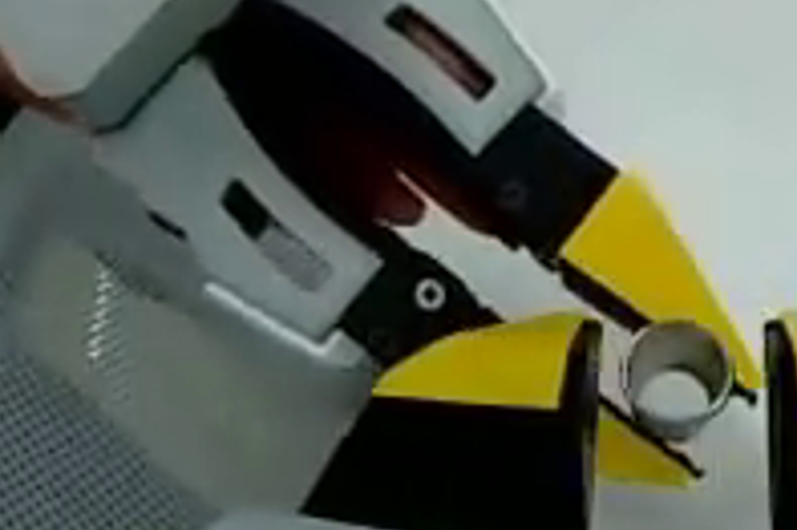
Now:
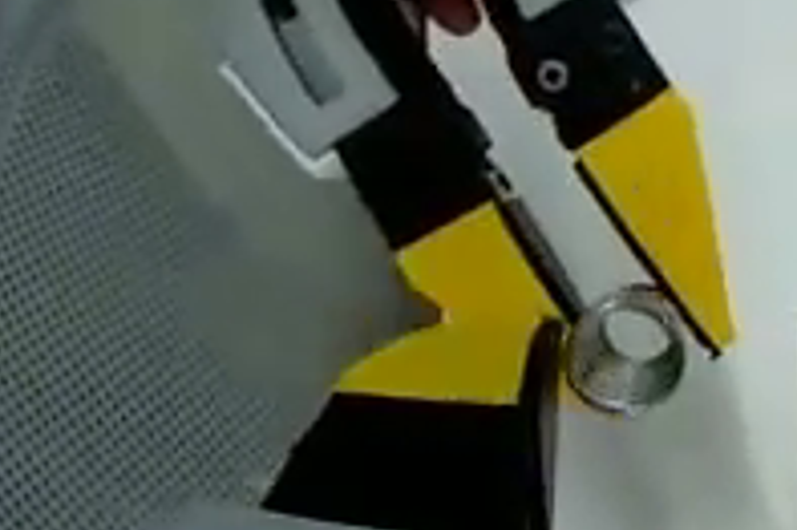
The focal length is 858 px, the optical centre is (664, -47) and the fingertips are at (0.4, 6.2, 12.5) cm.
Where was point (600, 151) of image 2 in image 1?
[579, 245]
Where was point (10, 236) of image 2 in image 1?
out of view
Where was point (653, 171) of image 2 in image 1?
[633, 249]
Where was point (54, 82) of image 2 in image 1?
[13, 380]
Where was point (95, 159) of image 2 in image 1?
[68, 457]
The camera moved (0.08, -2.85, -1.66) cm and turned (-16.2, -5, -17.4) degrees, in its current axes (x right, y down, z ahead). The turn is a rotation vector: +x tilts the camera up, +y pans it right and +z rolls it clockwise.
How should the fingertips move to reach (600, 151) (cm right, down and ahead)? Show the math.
Same point in image 1: (579, 245)
Lens distortion: small
With the camera's turn undone = (579, 245) rotated by (16.2, 5, 17.4) degrees = (613, -31)
Disparity in y = -31 - 151 = -182 px
Pixels from centre = -31 - (-47) = 16 px
Depth = (focal length · move down - pixels from centre · move ahead) / disparity = (858 · (-2.85) - 16 · (-1.66)) / (-182) = (-2445.3 - (-26.56)) / (-182) = -2418.74 / (-182) = 13.3 cm
Right of the camera = (x - centre x) · depth / focal length = (600 - 664) · 13.3 / 858 = -1.0 cm
Down from the camera = (y - centre y) · depth / focal length = (151 - (-47)) · 13.3 / 858 = 3.1 cm
Offset = (right, down, depth) - fingertips = (-1.0, 3.1, 13.3) - (0.4, 6.2, 12.5) = (-1.4, -3.1, 0.8) cm
If I closed now, would that point be between the fingertips? no
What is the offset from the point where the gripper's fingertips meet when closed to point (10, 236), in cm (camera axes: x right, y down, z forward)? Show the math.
Same point in image 1: out of view, so can't triangulate
Depth ≈ 19.5 cm
Right of the camera ≈ -20.0 cm
Down from the camera ≈ 8.7 cm
Offset = (right, down, depth) - fingertips = (-20.0, 8.7, 19.5) - (0.4, 6.2, 12.5) = (-20.4, 2.5, 7.0) cm
If I closed now, would that point be between the fingertips? no
